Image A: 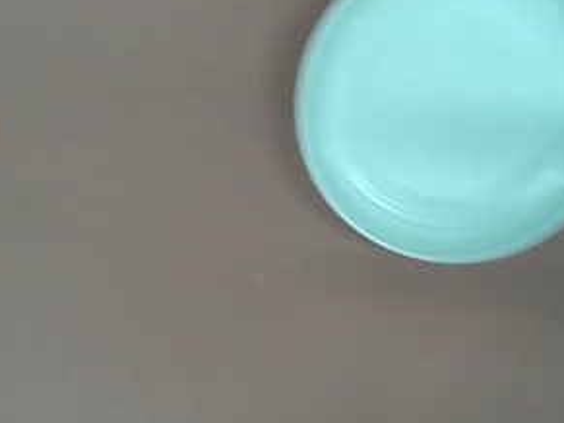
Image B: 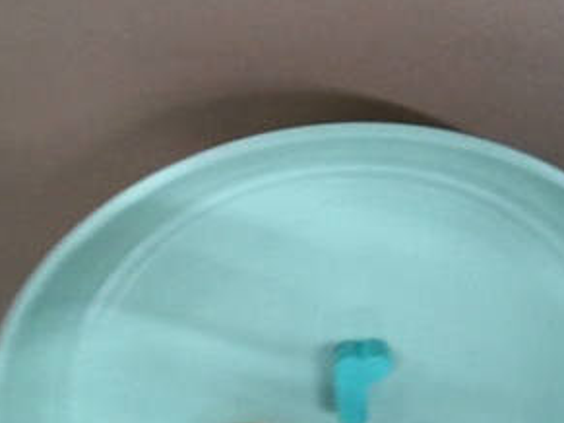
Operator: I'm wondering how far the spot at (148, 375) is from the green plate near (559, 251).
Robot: 12.1 cm
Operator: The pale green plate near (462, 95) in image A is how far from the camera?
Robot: 46.1 cm
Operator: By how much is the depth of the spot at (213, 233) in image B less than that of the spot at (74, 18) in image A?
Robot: 26.2 cm
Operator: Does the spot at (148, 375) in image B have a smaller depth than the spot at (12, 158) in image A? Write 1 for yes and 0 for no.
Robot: 1
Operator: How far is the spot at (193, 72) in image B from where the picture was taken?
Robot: 19.0 cm
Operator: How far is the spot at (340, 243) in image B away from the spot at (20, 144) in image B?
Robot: 8.8 cm
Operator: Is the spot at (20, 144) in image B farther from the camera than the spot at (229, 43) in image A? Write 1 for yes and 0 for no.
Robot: 0
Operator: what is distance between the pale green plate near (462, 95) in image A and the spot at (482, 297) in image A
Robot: 14.5 cm
